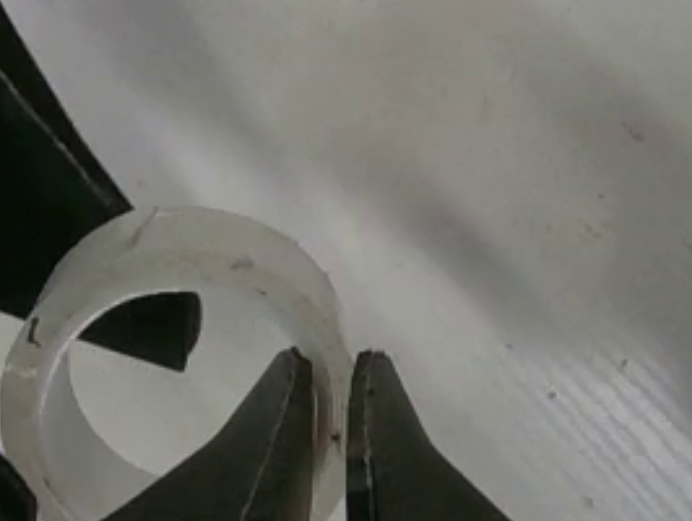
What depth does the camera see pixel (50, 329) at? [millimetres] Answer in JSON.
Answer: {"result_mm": 146}
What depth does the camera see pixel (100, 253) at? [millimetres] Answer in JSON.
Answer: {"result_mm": 147}
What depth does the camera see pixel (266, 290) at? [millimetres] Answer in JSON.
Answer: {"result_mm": 145}
